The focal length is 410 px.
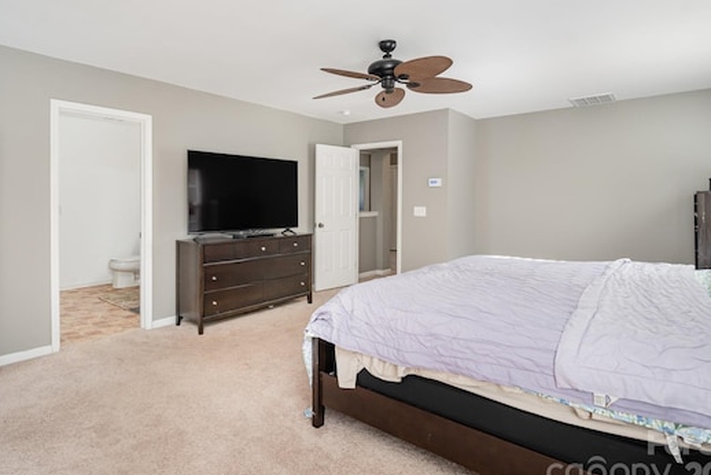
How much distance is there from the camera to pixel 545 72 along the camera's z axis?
3723 mm

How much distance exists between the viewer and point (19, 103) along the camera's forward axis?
10.3ft

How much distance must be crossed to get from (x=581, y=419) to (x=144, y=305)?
389 centimetres

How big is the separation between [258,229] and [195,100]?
1595 mm

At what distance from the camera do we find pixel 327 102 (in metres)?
4.83

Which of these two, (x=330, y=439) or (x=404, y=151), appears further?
(x=404, y=151)

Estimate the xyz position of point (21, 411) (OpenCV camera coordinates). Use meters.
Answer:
(-2.04, 1.05, 2.51)

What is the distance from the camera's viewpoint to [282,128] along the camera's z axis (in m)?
5.23

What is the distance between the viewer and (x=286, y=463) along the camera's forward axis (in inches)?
79.8

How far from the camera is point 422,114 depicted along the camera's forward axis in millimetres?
5292

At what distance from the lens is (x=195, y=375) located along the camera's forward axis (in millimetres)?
3025

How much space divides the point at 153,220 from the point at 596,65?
438cm

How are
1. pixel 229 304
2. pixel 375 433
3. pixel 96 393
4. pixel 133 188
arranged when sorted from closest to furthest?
pixel 375 433
pixel 96 393
pixel 229 304
pixel 133 188

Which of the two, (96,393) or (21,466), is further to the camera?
(96,393)

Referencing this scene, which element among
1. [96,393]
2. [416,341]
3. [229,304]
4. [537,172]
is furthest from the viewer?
[537,172]

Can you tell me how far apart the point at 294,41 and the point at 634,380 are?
2.88 meters

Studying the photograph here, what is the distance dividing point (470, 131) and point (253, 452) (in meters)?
4.90

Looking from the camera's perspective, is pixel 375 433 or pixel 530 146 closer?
pixel 375 433

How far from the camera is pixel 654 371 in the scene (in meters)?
1.39

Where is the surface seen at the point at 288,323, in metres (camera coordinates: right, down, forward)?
(-0.70, 0.89, 4.28)

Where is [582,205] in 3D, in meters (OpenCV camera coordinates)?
(2.83, -0.41, 5.08)

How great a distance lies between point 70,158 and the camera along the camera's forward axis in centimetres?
565

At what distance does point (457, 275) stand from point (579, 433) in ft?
4.32
